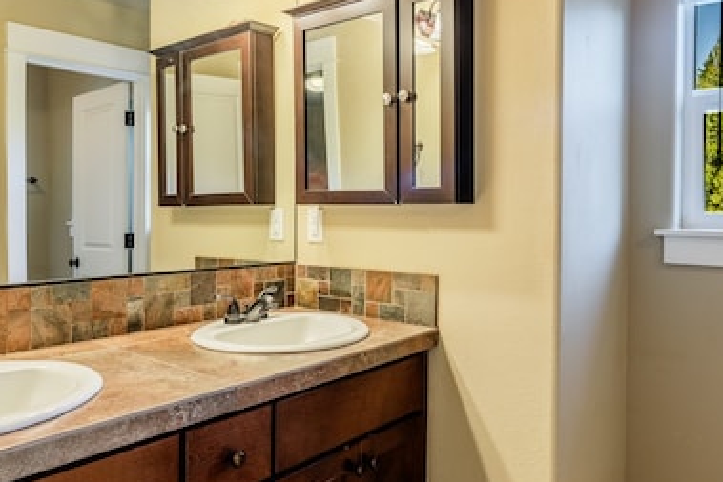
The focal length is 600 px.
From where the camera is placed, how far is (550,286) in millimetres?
1524

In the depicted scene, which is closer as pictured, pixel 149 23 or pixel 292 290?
pixel 149 23

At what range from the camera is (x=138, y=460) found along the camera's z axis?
986 mm

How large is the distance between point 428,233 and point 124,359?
883mm

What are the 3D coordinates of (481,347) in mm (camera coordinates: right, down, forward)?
(318, 284, 1647)

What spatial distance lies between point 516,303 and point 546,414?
0.28 meters

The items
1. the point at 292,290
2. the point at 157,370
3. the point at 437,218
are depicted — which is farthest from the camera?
the point at 292,290

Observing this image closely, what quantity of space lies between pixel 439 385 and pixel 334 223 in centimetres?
60

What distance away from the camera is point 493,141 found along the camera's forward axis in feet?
5.26

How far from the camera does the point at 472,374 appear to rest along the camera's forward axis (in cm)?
167

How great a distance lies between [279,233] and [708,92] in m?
1.44

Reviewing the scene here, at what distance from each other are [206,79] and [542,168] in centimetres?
107

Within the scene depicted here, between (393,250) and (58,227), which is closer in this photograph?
(58,227)

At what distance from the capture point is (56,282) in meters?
1.42

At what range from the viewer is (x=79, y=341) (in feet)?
4.77

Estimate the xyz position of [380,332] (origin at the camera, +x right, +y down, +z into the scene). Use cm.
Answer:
(5, 25, 166)

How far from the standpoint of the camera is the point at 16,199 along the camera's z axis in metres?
1.39

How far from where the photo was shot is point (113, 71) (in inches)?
63.0

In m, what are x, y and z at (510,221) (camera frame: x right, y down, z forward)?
(0.38, -0.05, 1.58)

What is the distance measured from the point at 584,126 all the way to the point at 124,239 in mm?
1283

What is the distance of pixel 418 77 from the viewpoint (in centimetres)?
165

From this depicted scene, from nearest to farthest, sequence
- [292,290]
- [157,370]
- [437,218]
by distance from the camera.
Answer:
1. [157,370]
2. [437,218]
3. [292,290]

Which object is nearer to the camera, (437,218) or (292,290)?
(437,218)
